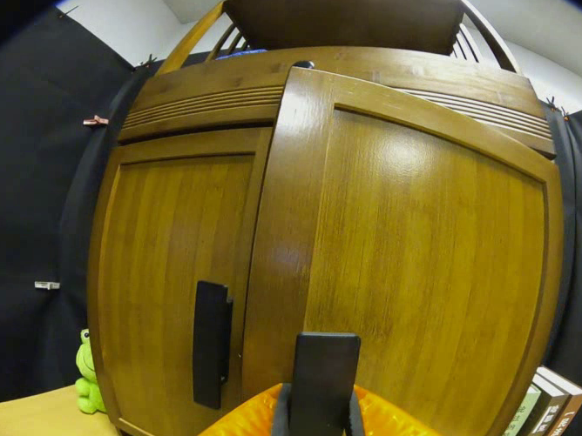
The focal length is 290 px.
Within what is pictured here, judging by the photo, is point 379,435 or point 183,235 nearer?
point 379,435

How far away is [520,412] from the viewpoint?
0.212m

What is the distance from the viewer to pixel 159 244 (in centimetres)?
29.6

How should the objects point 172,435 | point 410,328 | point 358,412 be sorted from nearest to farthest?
point 358,412 < point 410,328 < point 172,435

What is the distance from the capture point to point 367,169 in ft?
0.535

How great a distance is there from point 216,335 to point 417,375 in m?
0.173

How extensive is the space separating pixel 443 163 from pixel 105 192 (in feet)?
1.298

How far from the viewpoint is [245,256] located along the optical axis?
0.265m

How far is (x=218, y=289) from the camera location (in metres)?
0.229

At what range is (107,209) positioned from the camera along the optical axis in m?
0.323

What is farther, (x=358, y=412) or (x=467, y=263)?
(x=467, y=263)

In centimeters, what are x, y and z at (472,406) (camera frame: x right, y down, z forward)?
(15.5, 17.7, 14.7)

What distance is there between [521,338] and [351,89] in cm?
26.7

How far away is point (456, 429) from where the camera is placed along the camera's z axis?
0.141 metres

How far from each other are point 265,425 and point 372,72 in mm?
362

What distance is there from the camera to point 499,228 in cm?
16.9

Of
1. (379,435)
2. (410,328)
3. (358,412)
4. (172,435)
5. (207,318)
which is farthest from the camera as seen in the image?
(172,435)

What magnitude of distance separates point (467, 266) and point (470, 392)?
0.124 m

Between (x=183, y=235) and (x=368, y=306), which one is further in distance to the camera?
(x=183, y=235)

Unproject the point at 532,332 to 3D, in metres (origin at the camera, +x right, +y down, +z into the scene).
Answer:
(0.217, 0.105, 0.159)

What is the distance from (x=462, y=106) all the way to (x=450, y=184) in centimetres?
15.0

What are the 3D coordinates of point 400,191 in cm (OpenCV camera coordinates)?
(6.7, -2.1, 16.4)

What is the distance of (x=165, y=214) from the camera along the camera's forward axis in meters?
0.301
